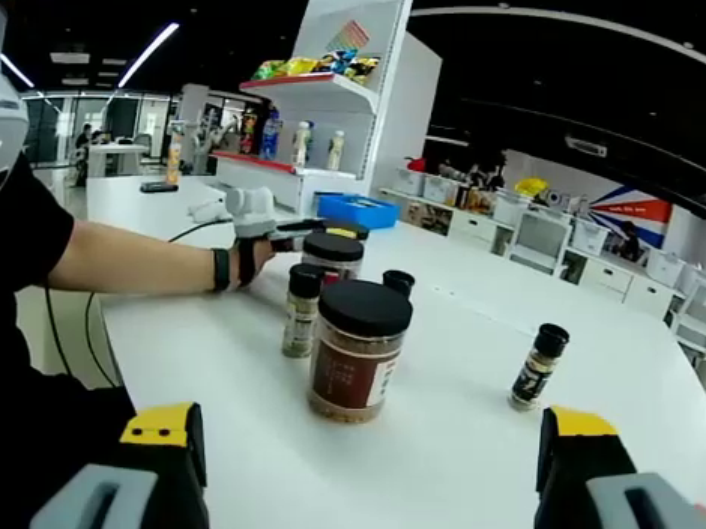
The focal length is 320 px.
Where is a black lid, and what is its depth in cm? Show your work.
Location: (362, 308)
Opposite edges: (320, 301), (411, 317)
Apparent span = √((411 - 320)² + (317 - 301)²) = 92 px
Actual span ≈ 7.7 cm
Distance = focal length × actual span / apparent span = 320 × 7.7 / 92 = 26.8 cm
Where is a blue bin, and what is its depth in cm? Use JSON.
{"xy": [349, 208], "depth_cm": 104.8}
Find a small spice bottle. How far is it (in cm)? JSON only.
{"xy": [553, 338], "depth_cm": 30.6}
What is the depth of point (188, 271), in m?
0.400
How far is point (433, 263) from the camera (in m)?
0.871
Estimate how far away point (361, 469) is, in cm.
23.0
